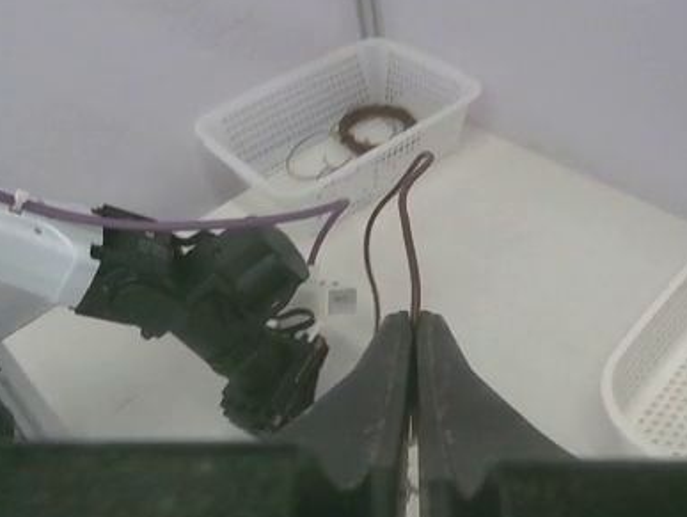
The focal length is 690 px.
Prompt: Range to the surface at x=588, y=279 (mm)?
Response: 801mm

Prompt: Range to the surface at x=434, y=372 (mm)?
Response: 105mm

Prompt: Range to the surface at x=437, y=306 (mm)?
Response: 810mm

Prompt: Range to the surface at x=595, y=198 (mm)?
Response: 904mm

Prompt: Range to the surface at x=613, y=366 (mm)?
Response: 610mm

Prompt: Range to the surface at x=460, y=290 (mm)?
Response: 823mm

